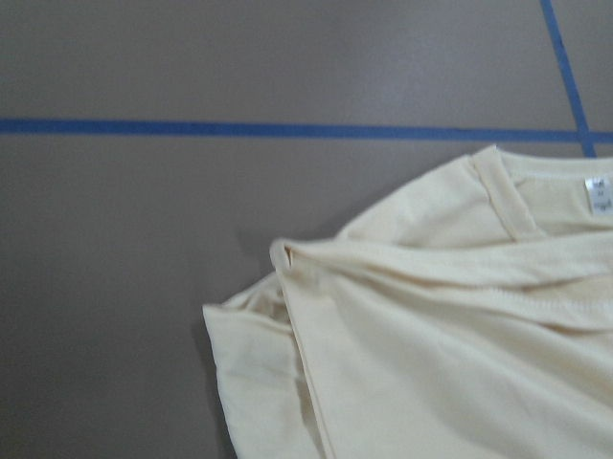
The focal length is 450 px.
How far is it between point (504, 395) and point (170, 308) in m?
0.171

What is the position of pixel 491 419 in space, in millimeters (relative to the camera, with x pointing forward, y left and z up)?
(220, -91, -93)

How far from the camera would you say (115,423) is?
0.643 ft

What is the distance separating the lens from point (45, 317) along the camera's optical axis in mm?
202

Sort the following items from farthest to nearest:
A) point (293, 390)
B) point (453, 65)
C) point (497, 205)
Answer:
1. point (453, 65)
2. point (497, 205)
3. point (293, 390)

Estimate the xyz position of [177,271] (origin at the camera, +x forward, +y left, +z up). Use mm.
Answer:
(217, 63, -19)

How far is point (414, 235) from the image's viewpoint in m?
0.245

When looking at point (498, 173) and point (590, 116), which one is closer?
point (498, 173)

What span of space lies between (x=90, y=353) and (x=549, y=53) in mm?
337

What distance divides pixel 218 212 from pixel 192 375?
0.081 m

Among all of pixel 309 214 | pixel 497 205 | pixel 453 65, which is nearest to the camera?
pixel 309 214

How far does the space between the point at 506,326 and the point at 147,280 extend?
0.608 feet

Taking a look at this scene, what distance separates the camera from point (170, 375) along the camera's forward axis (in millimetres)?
203

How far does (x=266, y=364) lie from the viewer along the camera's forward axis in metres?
0.210

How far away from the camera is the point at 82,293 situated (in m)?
0.208

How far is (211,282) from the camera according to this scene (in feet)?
0.716

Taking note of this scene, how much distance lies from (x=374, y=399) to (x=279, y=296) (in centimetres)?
6.8

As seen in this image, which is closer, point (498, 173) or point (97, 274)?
point (97, 274)

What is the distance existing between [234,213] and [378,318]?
0.091m

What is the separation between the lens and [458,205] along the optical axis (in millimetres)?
255

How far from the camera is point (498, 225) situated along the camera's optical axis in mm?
261

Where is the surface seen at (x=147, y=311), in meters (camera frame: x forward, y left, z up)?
(0.209, 0.075, -0.037)
